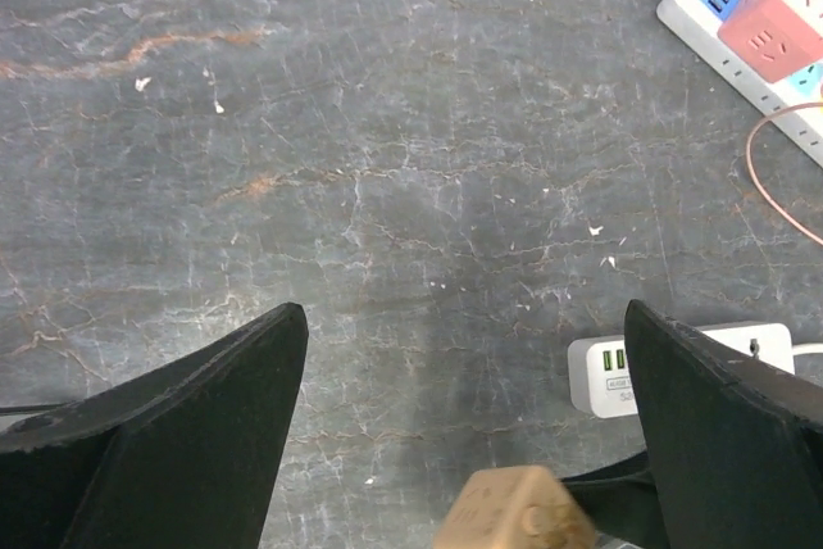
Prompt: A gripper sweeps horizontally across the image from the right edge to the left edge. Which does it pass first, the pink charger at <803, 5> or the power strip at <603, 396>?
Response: The pink charger.

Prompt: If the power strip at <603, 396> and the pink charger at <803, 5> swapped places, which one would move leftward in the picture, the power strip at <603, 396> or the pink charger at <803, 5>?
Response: The pink charger.

